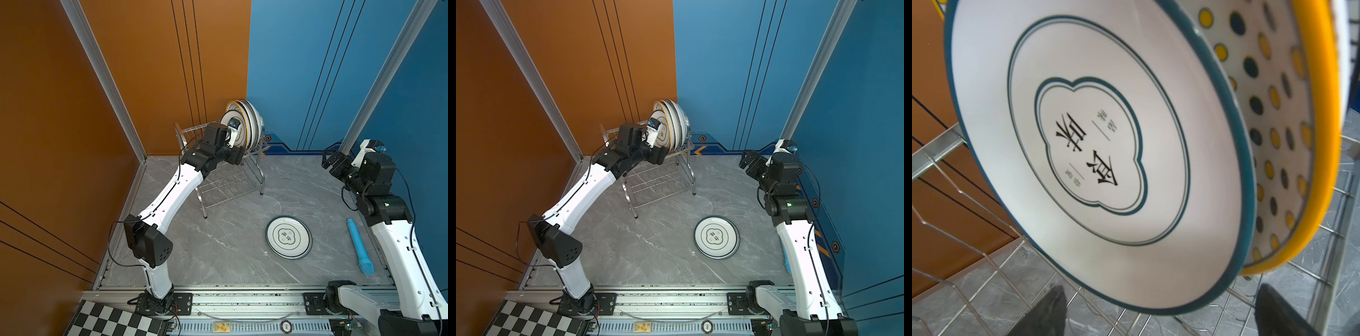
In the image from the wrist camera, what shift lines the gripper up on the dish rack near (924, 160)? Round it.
7 inches to the left and 0 inches up to line up with the dish rack near (924, 160).
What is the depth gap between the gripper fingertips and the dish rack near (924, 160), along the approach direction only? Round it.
Approx. 4 inches.
